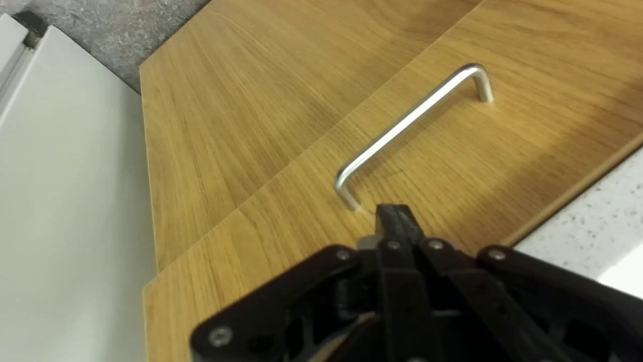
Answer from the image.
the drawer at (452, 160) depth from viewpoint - 21.4 centimeters
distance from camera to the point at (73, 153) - 46.8 centimeters
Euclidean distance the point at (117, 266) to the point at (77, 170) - 15.0 centimeters
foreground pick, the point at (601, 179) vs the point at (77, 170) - the point at (601, 179)
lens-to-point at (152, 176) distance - 42.6 centimeters
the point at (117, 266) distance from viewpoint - 38.1 centimeters
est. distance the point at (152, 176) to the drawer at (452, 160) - 34.5 centimeters
